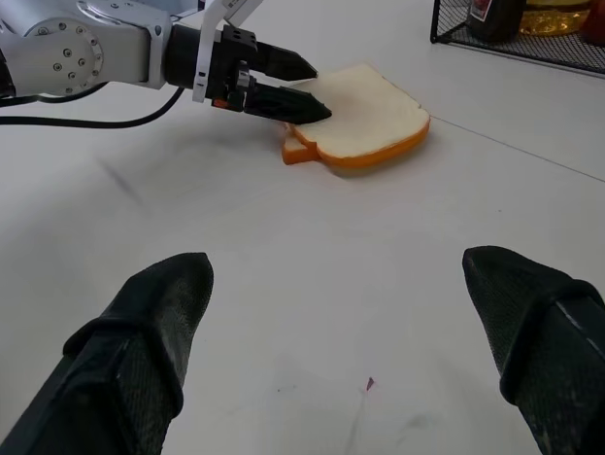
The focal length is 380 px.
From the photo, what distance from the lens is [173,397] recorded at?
0.247 feet

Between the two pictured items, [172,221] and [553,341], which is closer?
[553,341]

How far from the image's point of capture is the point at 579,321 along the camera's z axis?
0.064m

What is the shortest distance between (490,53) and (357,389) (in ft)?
1.382

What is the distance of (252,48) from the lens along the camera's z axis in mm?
319

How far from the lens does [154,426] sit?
6.9 centimetres

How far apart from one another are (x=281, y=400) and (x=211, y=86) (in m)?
0.248

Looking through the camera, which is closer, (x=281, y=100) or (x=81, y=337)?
(x=81, y=337)

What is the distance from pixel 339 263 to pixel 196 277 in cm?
16.5

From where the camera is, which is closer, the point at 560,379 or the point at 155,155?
the point at 560,379

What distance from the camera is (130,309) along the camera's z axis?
0.222 ft

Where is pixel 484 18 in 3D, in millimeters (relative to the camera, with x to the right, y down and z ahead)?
(210, -241, 443)

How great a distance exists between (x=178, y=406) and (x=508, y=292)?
72mm

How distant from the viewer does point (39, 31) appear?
0.826 ft

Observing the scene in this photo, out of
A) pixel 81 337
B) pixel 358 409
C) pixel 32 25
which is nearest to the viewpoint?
pixel 81 337

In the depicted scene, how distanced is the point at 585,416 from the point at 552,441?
0.037ft

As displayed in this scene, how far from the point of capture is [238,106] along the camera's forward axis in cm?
32.4

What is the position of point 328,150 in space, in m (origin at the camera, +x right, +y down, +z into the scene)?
(0.022, -0.064, 0.321)

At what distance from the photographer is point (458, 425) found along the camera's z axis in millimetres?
178

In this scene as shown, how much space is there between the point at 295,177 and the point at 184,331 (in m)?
0.253

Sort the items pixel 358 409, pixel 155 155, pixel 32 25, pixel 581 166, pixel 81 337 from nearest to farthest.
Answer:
1. pixel 81 337
2. pixel 358 409
3. pixel 32 25
4. pixel 581 166
5. pixel 155 155

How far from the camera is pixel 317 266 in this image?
250 millimetres

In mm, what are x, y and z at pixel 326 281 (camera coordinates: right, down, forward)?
(15, 34, 240)
